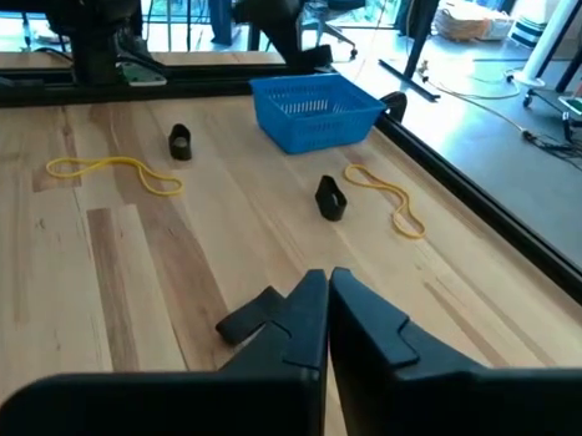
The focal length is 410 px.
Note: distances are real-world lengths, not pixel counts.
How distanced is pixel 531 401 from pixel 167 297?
1.025ft

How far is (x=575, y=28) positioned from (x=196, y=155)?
14.158ft

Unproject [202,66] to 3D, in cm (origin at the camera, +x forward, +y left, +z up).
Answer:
(64.5, 14.1, 24.2)

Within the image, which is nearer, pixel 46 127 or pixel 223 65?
pixel 46 127

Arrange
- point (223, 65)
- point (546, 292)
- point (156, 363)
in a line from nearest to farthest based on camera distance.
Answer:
point (156, 363) → point (546, 292) → point (223, 65)

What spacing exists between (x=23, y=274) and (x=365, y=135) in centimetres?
42.4

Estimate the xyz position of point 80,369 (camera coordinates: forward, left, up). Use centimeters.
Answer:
(26.6, 13.9, -10.0)

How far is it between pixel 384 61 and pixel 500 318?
3439 mm

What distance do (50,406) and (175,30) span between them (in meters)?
3.487

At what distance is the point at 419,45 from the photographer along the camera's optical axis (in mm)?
3145

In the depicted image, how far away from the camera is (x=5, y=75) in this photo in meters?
0.514

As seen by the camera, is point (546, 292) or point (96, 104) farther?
point (96, 104)

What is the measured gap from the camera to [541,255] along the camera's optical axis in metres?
0.416

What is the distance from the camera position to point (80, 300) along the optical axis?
1.000 ft

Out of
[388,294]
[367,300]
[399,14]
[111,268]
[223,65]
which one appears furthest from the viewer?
[399,14]

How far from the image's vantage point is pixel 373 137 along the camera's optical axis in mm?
581

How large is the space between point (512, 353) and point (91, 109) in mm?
541

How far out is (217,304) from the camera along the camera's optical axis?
1.057 ft

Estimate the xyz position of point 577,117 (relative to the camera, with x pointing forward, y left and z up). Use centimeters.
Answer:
(283.7, -203.9, 71.4)

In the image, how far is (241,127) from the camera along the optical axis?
0.544 meters

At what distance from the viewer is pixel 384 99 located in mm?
603

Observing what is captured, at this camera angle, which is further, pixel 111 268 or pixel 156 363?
pixel 111 268

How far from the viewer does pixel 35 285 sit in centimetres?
30.9
